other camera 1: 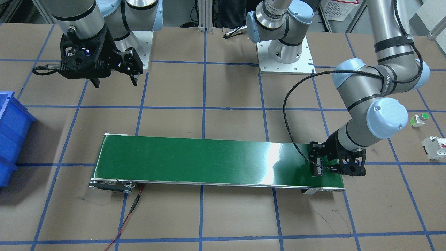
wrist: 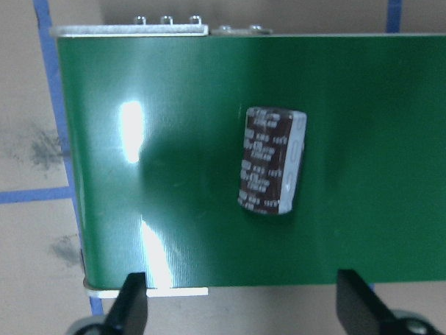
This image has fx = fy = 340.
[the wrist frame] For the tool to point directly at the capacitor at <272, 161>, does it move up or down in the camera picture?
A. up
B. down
A. up
